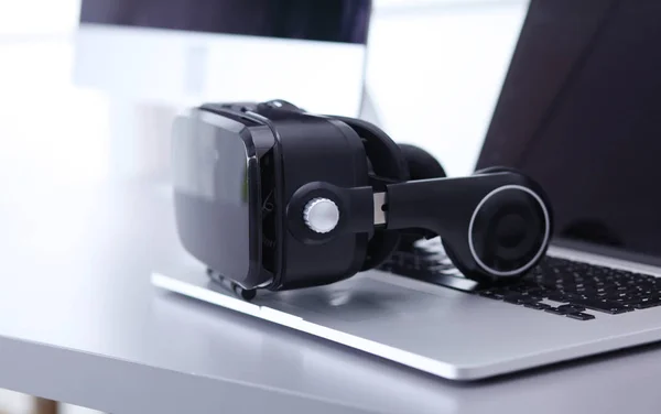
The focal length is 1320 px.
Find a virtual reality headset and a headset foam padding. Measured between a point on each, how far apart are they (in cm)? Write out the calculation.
Virtual reality headset: at (337, 199), depth ≈ 79.0 cm
Headset foam padding: at (381, 167), depth ≈ 85.0 cm
Gap across the image ≈ 3.5 cm
Depth gap = 85.0 - 79.0 = 6.0 cm
Distance = √(gap across the image² + depth gap²) = √(3.5² + 6.0²) = 6.9 cm
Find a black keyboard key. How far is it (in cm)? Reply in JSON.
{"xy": [602, 306], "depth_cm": 80.8}
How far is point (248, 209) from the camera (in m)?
0.797
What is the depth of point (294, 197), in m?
0.784
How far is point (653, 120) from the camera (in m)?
1.067
